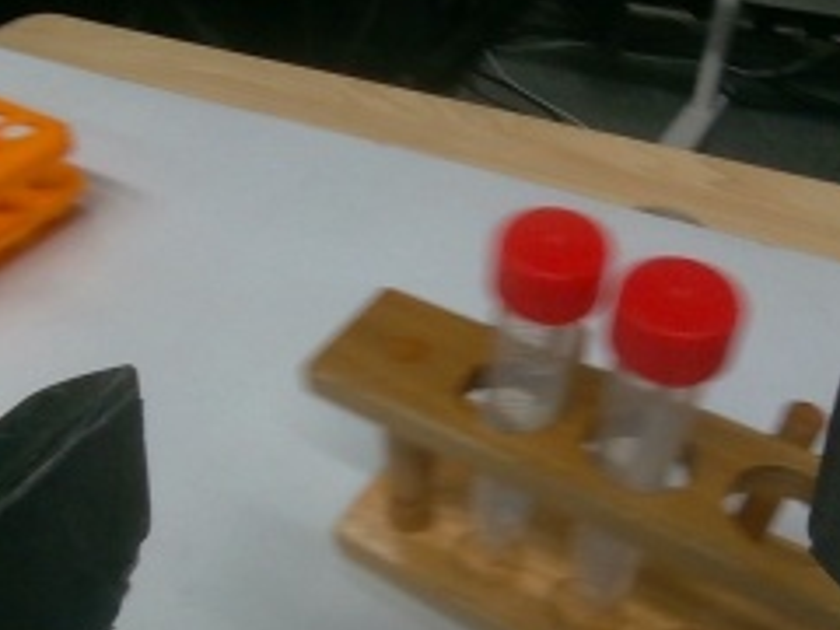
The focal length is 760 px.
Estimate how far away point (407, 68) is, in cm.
162.5
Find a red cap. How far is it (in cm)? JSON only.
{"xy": [677, 309], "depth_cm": 11.9}
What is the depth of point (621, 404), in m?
0.136
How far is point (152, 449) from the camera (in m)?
0.272
